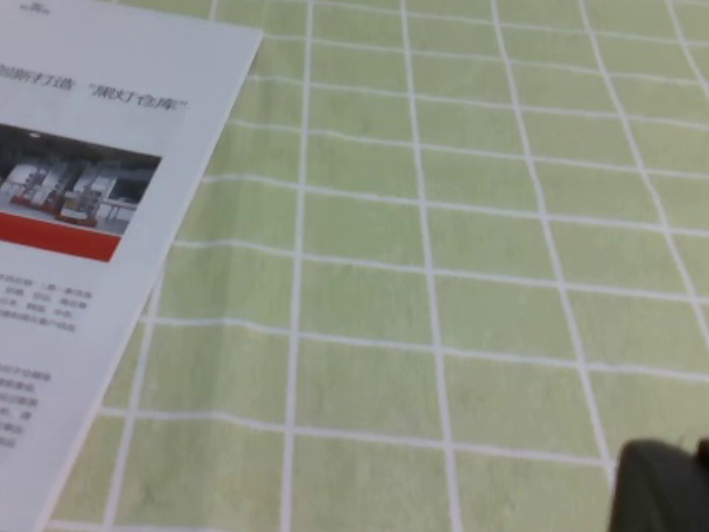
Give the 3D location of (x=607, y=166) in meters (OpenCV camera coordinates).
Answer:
(0.107, -0.042, 0.437)

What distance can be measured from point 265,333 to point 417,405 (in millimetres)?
55

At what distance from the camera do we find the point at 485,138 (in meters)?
0.44

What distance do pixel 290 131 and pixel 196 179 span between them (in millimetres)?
54

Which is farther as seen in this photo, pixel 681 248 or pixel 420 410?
pixel 681 248

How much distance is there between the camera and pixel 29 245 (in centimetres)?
34.4

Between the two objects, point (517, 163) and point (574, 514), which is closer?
point (574, 514)

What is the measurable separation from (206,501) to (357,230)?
0.442ft

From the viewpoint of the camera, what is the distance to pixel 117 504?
0.27 meters

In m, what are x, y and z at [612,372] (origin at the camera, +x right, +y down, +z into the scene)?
(0.085, 0.035, 0.343)

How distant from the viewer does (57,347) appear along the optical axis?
311 millimetres

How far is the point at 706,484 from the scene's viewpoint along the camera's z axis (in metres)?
0.10

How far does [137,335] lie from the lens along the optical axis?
1.056ft

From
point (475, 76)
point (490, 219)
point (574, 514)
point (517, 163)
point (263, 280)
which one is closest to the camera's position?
point (574, 514)

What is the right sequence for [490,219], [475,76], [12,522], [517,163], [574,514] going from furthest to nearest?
[475,76]
[517,163]
[490,219]
[574,514]
[12,522]

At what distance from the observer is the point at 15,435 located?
0.28m

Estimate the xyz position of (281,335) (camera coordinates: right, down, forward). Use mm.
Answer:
(-24, 23, 332)

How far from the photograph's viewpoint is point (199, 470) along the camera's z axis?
28.6 centimetres

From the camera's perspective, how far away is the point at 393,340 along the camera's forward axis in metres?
0.34

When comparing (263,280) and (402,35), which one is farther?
(402,35)

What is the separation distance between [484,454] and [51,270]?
15.5 cm

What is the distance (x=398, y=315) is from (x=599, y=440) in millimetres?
76

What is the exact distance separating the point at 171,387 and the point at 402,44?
24.8 cm
